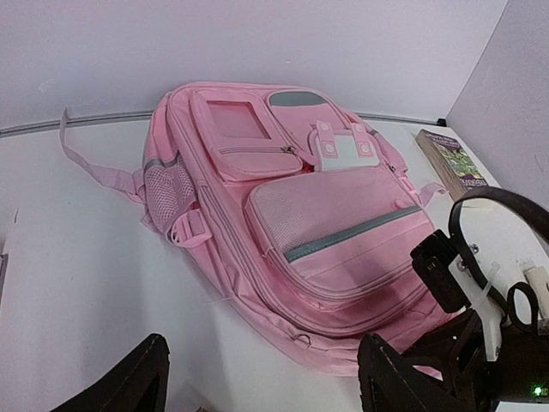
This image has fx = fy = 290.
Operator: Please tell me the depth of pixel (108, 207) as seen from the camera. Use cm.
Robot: 33 centimeters
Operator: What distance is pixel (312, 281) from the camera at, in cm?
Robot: 24 centimeters
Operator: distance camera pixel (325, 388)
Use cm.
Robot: 24 centimeters
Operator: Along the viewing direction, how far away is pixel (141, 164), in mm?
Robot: 388 millimeters
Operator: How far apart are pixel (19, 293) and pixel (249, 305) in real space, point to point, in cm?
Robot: 26 centimeters
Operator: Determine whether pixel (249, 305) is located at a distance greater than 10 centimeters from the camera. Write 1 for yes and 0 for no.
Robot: 1
